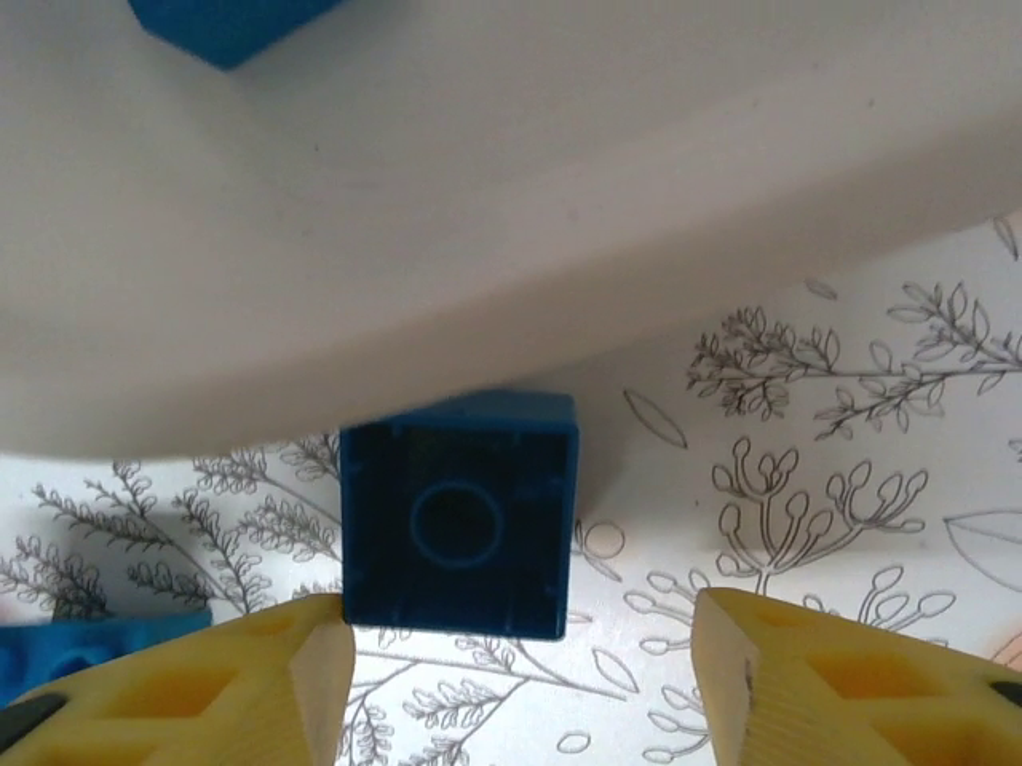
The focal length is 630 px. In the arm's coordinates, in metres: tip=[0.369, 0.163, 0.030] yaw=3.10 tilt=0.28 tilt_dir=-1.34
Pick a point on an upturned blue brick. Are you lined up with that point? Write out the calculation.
Upturned blue brick: pixel (457, 514)
Where the gripper would land: (523, 619)
Gap right in the image ≈ -0.010 m
Gap up in the image ≈ 0.017 m
Image right, in the arm's axes = (cos(yaw), sin(yaw)) = (cos(3.10), sin(3.10)) = (-0.999, 0.042)
Image up, in the arm's axes = (-sin(yaw), cos(yaw)) = (-0.042, -0.999)
Move = gap right × image right + gap up × image up = -0.010 × (-0.999, 0.042) + 0.017 × (-0.042, -0.999) = (0.009, -0.017) m
Goal = tip + move = (0.369, 0.163) + (0.009, -0.017) = (0.378, 0.146) m
Length of the move = √(0.009² + (-0.017)²) = 0.019 m
Lined up (within 0.02 m)? 0.019 < 0.02, so yes
